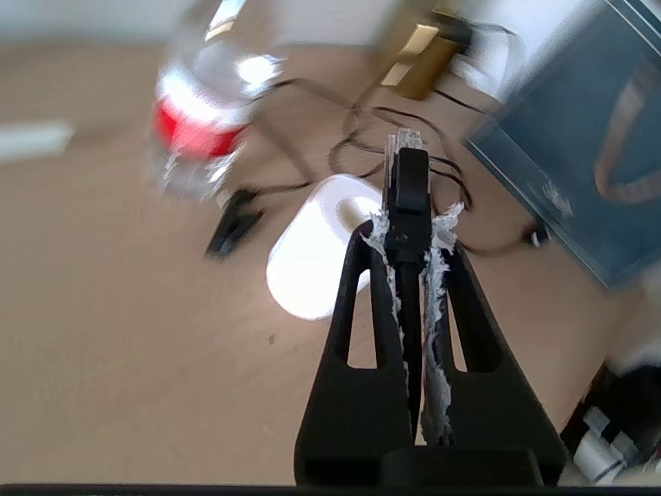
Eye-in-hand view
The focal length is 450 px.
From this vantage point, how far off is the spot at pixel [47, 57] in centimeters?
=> approx. 40.8 cm
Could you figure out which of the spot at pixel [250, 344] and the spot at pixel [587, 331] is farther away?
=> the spot at pixel [587, 331]
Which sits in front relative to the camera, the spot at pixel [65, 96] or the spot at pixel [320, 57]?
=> the spot at pixel [65, 96]
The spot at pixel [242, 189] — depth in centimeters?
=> approx. 41.7 cm
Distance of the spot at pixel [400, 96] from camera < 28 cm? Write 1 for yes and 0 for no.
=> 0
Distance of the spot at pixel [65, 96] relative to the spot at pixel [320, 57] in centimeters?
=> approx. 32.1 cm
